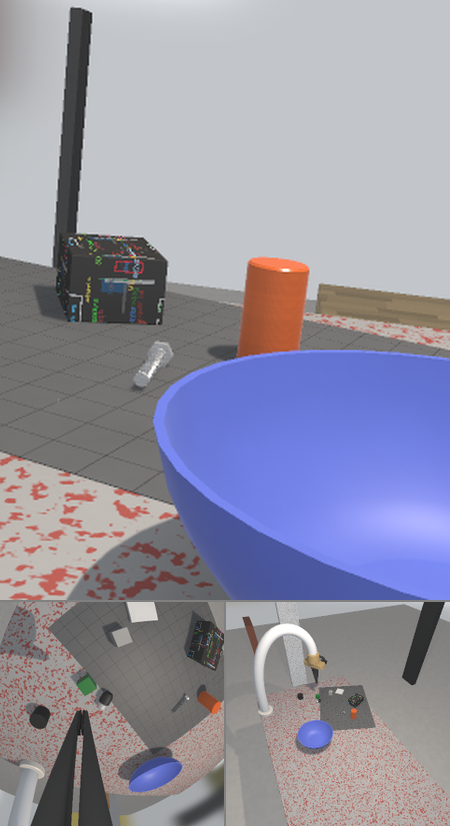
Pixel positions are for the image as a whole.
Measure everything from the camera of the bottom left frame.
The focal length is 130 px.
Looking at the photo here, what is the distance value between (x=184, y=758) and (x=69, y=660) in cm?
53.3

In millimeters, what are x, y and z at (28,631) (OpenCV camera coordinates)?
(-135, -137, 153)

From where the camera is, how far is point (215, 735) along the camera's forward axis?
43.0 centimetres

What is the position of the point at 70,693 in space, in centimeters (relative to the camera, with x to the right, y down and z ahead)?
(-7.7, -3.8, 23.3)

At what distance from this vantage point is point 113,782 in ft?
1.503

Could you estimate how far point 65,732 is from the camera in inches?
11.16

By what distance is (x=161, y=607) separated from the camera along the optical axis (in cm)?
16.7

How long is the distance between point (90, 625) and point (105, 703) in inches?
5.40

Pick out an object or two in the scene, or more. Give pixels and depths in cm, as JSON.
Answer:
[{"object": "block", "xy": [120, 636], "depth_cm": 16.8}, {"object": "bolt", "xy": [181, 702], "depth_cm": 28.2}, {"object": "cylinder", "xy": [209, 702], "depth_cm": 25.4}, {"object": "cube", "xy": [86, 684], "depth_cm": 20.3}, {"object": "cap", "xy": [40, 717], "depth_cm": 21.5}, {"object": "box", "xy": [206, 644], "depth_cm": 17.4}]

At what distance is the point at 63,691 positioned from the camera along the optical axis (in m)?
0.227

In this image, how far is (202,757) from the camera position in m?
0.513

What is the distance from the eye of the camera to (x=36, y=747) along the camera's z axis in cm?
29.9

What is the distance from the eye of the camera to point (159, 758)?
35.5cm

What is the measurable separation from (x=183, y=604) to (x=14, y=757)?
0.599m
